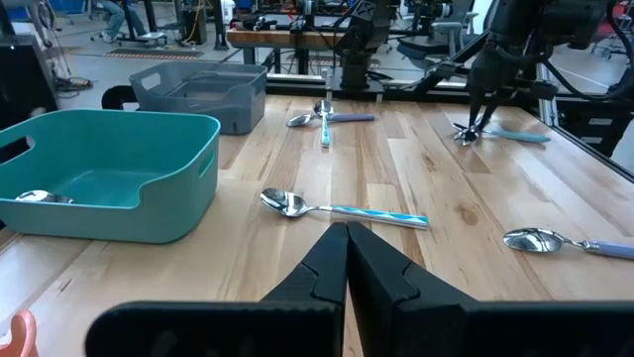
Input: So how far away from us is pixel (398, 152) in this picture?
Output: 483 mm
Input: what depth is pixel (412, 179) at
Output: 416 mm
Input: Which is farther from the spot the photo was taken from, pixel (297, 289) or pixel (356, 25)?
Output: pixel (356, 25)
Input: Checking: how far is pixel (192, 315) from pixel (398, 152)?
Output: 472 mm
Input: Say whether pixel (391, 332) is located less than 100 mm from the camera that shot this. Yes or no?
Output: yes
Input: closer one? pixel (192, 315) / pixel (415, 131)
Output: pixel (192, 315)
